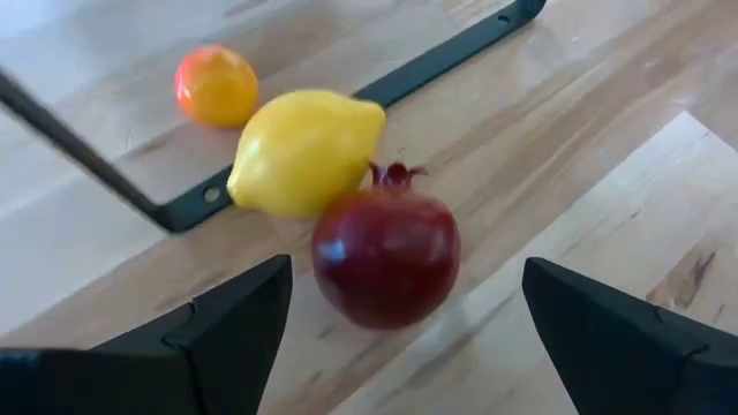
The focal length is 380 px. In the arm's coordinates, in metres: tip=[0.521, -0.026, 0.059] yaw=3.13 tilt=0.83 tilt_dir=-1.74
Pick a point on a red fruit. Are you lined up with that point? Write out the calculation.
Red fruit: at (386, 254)
Where the gripper would land if lowered vertically: (406, 275)
Offset right in the picture ~ -0.006 m
Offset up in the picture ~ 0.005 m
Picture right, in the arm's axes = (cos(yaw), sin(yaw)) = (cos(3.13), sin(3.13)) = (-1.000, 0.012)
Picture up, in the arm's axes = (-sin(yaw), cos(yaw)) = (-0.012, -1.000)
Move = offset right * picture right + offset up * picture up = -0.006 * (-1.000, 0.012) + 0.005 * (-0.012, -1.000) = (0.006, -0.005) m
New position = tip + move = (0.521, -0.026) + (0.006, -0.005) = (0.527, -0.031) m
Length of the move = sqrt(0.006**2 + (-0.005)**2) = 0.008 m
Lined up (within 0.02 m)? 0.008 < 0.02, so yes
